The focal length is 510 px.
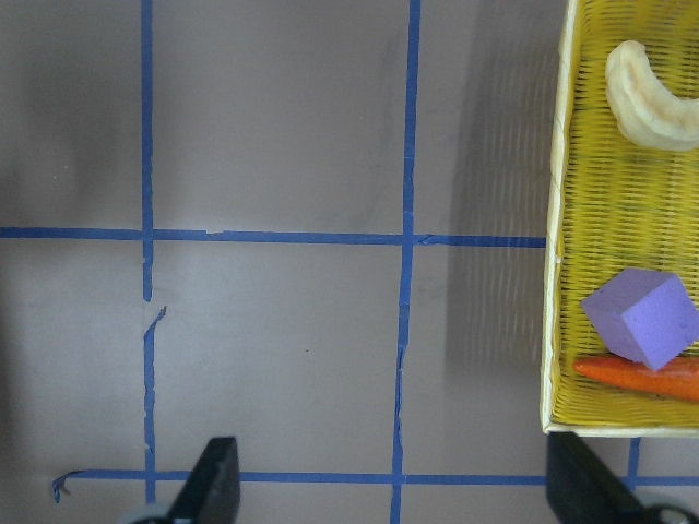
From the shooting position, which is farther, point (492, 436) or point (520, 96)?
point (492, 436)

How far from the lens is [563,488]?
13.5cm

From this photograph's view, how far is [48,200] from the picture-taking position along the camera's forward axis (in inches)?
18.50

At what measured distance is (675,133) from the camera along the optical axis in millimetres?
424

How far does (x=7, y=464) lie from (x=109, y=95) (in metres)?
0.374

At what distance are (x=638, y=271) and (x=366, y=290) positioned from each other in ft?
0.808

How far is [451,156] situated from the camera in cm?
47.1

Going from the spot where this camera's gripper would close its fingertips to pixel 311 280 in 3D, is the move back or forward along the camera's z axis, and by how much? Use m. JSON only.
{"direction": "forward", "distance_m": 0.321}

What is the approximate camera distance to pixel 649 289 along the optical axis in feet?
1.371

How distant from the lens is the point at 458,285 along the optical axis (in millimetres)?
484

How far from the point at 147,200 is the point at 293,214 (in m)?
0.135

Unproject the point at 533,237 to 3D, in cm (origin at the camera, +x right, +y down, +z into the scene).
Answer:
(17.3, -2.5, 48.1)

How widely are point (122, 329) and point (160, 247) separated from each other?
87mm

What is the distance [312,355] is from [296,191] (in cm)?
15.7

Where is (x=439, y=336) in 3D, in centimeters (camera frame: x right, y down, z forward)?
(8.6, 7.0, 48.9)

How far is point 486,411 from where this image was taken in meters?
0.498

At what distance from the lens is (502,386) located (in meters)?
0.495

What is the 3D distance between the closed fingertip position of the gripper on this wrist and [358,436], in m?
0.356

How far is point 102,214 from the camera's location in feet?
1.548

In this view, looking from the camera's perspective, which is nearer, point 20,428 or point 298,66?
point 298,66

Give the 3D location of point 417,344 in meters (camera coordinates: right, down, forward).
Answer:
(0.065, 0.078, 0.490)

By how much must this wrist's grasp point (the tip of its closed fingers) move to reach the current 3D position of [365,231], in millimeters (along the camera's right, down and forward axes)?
(1, -88, 317)

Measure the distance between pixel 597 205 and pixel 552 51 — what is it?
148 mm

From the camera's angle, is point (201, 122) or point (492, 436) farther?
point (492, 436)

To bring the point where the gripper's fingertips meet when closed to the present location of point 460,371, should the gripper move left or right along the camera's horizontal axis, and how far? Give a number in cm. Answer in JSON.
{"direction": "right", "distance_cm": 9.4}
